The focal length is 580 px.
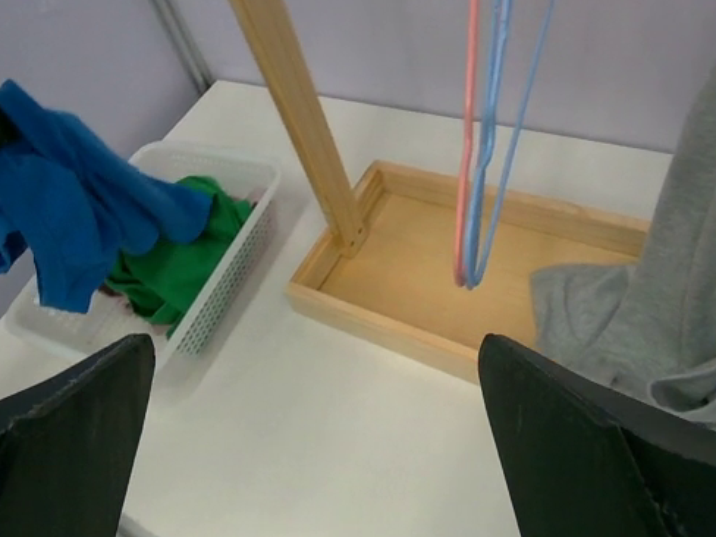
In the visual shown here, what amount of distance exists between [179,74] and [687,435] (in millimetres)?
1135

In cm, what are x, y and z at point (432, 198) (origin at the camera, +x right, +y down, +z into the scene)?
(9.9, -9.4, 78.7)

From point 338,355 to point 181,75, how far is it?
0.690m

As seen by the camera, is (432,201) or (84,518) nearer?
(84,518)

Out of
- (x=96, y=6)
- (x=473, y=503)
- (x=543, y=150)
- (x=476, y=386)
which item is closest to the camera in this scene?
(x=473, y=503)

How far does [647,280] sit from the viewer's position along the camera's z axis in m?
0.558

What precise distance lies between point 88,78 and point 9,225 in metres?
0.511

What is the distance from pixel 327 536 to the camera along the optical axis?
570mm

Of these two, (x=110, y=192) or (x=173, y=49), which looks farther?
(x=173, y=49)

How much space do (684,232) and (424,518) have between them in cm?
35.2

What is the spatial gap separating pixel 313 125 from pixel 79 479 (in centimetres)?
52.9

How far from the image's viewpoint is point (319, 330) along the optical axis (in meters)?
0.715

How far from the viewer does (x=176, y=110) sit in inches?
43.06

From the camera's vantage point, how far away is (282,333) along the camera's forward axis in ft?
2.377

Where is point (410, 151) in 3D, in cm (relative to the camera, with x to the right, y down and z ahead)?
(7.7, -17.5, 87.1)

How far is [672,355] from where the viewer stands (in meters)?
0.565

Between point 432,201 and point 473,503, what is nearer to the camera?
point 473,503

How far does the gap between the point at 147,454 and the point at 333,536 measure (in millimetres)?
247

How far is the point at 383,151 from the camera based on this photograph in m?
0.883

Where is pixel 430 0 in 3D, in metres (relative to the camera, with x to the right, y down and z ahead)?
(0.094, -0.349, 0.756)

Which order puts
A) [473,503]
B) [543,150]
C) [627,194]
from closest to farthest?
[473,503] < [627,194] < [543,150]

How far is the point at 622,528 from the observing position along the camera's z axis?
8.2 cm

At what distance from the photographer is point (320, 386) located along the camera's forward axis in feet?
2.198
